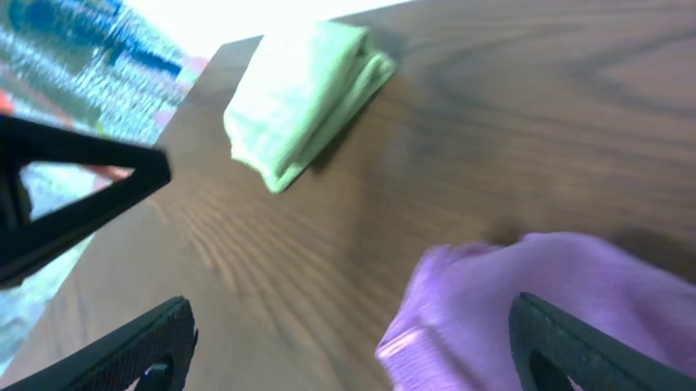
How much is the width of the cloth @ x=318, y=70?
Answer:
17 cm.
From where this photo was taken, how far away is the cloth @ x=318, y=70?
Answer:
31 cm.
